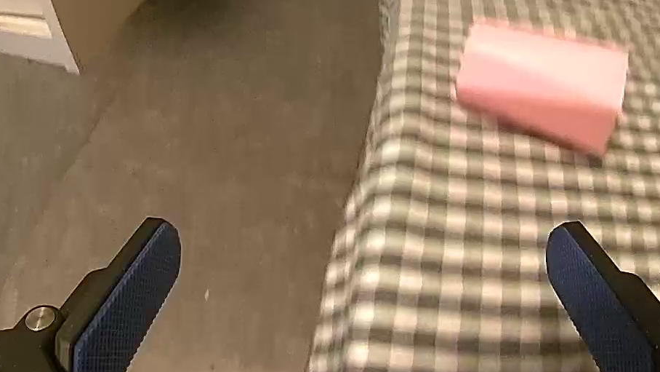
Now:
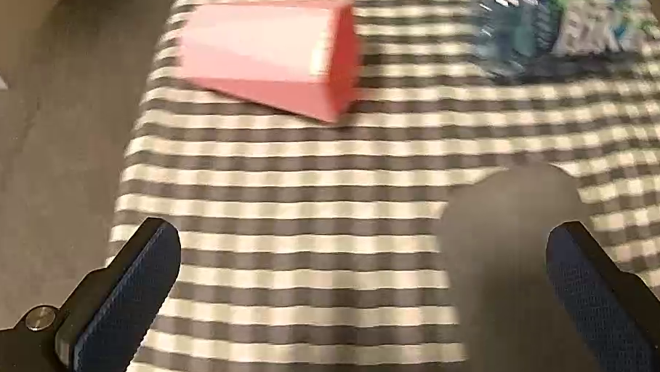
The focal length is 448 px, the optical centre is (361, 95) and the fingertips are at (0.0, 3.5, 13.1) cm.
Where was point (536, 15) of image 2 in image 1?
out of view
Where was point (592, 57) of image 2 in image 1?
out of view
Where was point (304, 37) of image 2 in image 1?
[605, 71]
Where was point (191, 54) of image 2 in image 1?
[472, 67]
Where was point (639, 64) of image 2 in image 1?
out of view
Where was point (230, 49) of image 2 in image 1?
[524, 69]
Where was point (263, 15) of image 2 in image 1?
[548, 44]
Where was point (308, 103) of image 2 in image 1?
[590, 131]
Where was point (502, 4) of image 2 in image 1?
out of view
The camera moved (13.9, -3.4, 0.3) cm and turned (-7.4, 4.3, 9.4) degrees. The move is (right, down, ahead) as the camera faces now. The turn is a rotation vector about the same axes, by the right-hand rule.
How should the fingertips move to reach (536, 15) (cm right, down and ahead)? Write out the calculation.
In image 1: out of view, so can't triangulate
Depth by eye ≈ 23.6 cm
Right of the camera ≈ 9.9 cm
Down from the camera ≈ -4.5 cm
From the fingertips = (right, down, depth) - fingertips = (9.9, -4.5, 23.6) - (0.0, 3.5, 13.1) = (9.9, -8.0, 10.5) cm
Would the fingertips close on that exact spot? no
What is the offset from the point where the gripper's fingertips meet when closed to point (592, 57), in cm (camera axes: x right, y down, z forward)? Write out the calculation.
In image 1: out of view, so can't triangulate
Depth by eye ≈ 25.6 cm
Right of the camera ≈ 14.6 cm
Down from the camera ≈ -2.4 cm
From the fingertips = (right, down, depth) - fingertips = (14.6, -2.4, 25.6) - (0.0, 3.5, 13.1) = (14.6, -5.9, 12.5) cm
Would the fingertips close on that exact spot? no
